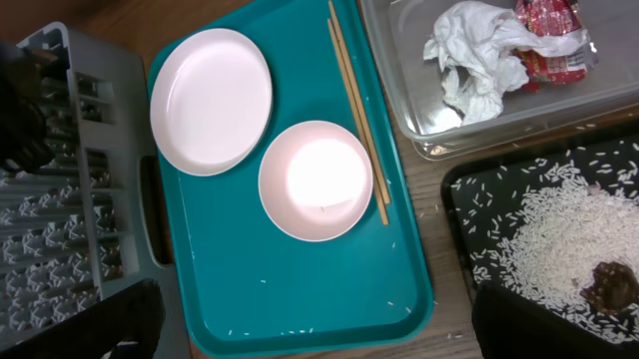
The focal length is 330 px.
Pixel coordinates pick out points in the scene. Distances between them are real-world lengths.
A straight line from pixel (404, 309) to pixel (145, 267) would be 31.1 centimetres long.
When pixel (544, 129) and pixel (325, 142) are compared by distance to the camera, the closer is pixel (544, 129).
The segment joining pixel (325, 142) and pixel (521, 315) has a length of 30.1 centimetres.
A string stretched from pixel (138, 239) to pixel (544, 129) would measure 46.0 centimetres.
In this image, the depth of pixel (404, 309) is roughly 33.0 centimetres.
